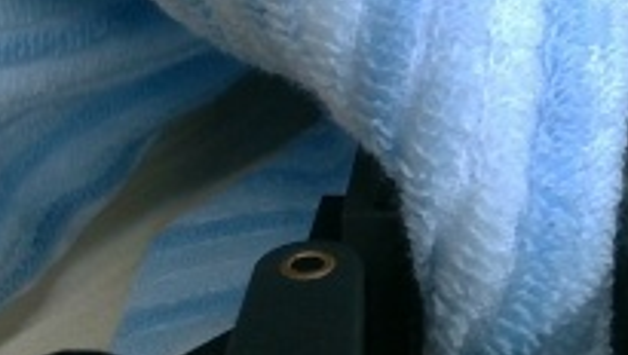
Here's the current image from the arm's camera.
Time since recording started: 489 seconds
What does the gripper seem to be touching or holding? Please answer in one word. Towel
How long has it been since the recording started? It has been 489 seconds since the recording started.
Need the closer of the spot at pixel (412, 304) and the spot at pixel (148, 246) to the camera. the spot at pixel (412, 304)
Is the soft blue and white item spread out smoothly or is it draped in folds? It is draped in loose folds.
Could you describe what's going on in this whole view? Fluffy blue and white striped fabric, which looks like a towel, fills much of the close-up view. A dark gripper part with a brass-coloured ring sits at the bottom, and a pale beige surface shows through on the left.
